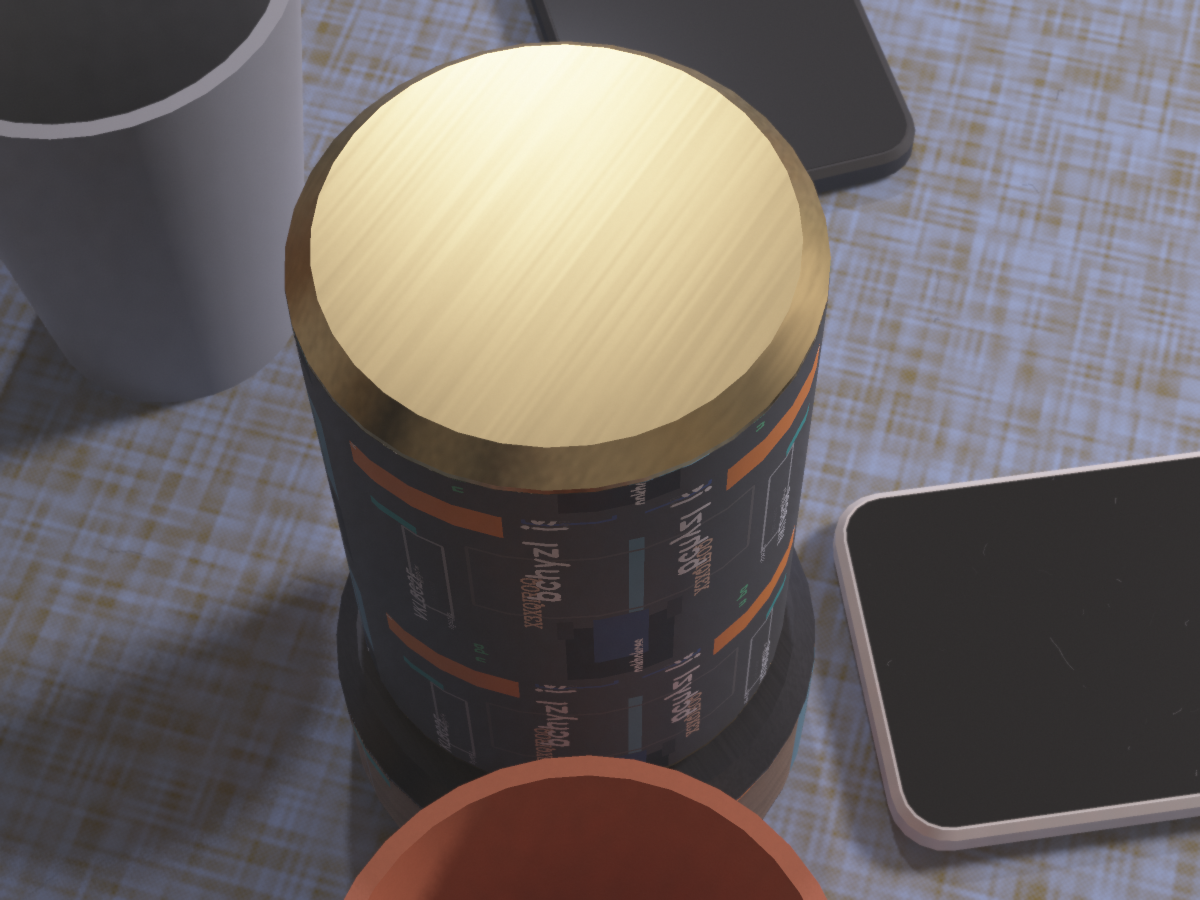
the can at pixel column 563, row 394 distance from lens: 0.285 m
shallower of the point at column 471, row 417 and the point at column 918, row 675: The point at column 471, row 417
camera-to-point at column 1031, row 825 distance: 0.400 m
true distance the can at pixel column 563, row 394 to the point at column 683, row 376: 0.016 m
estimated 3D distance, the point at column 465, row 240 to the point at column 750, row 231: 0.038 m
